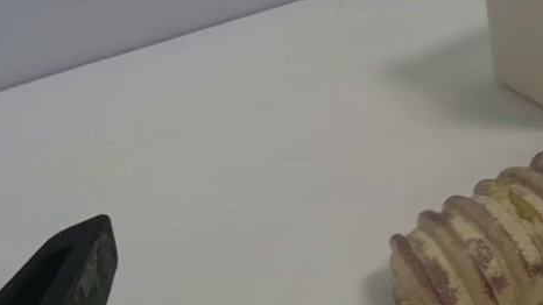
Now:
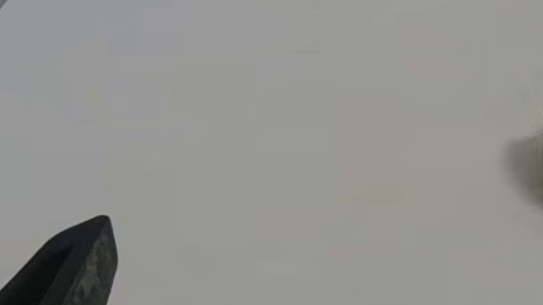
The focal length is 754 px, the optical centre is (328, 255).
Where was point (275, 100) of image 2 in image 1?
[152, 256]
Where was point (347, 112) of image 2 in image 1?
[220, 261]
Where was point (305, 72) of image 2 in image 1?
[176, 220]
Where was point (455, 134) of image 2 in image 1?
[318, 274]
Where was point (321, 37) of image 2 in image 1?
[184, 177]
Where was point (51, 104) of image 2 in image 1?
out of view
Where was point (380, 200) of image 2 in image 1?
out of view
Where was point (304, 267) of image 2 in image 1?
out of view
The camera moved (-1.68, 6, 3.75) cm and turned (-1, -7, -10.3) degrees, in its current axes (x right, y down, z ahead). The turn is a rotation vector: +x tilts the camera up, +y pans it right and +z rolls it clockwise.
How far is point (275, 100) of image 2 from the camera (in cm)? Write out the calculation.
Same point in image 1: (152, 256)
Lens distortion: small
With the camera's turn undone = (152, 256) rotated by (1, 7, 10.3) degrees = (250, 220)
Shift in y = 220 - 100 = 120 px
Pixels from centre = 220 - 255 = -35 px
Depth = (focal length × move down - pixels from centre × move ahead) / shift = (754 × 6 - (-35) × 3.75) / 120 = (4524 - (-131.25)) / 120 = 4655.25 / 120 = 38.8 cm
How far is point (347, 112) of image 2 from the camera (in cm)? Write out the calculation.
Same point in image 1: (220, 261)
Lens distortion: small
With the camera's turn undone = (220, 261) rotated by (1, 7, 10.3) degrees = (314, 237)
Shift in y = 237 - 112 = 125 px
Pixels from centre = 237 - 255 = -18 px
Depth = (focal length × move down - pixels from centre × move ahead) / shift = (754 × 6 - (-18) × 3.75) / 125 = (4524 - (-67.5)) / 125 = 4591.5 / 125 = 36.7 cm
